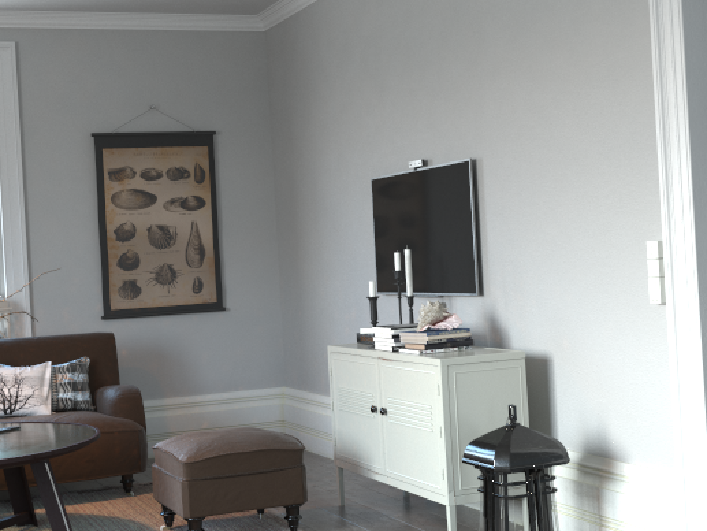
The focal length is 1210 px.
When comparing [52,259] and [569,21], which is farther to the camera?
[52,259]

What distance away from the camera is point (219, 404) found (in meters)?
7.63

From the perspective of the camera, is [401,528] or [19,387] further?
[19,387]

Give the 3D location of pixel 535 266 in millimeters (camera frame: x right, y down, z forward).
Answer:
(744, 3, 5007)

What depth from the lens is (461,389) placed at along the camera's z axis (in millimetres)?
4730

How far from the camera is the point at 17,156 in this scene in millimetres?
7135

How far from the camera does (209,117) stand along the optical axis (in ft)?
25.1

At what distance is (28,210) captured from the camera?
7.19m

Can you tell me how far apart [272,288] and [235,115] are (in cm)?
113

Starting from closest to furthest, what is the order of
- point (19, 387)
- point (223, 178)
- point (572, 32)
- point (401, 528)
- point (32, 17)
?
point (572, 32), point (401, 528), point (19, 387), point (32, 17), point (223, 178)

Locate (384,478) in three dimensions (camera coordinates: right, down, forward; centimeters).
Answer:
(13, 91, 523)

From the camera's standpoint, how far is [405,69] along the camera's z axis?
5.99 m

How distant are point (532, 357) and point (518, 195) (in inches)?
26.7

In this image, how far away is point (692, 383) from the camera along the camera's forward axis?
412cm

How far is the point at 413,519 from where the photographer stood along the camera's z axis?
5359 millimetres

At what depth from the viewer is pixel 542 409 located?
5.02 m

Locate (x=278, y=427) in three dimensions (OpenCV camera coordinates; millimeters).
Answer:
(-483, 1038, 7764)

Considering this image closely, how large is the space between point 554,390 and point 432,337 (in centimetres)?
53

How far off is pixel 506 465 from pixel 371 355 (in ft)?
3.79

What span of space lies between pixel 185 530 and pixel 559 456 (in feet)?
5.96

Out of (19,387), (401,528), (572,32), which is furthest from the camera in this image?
(19,387)

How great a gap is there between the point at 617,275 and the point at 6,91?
4161 millimetres

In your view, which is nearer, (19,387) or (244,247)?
(19,387)
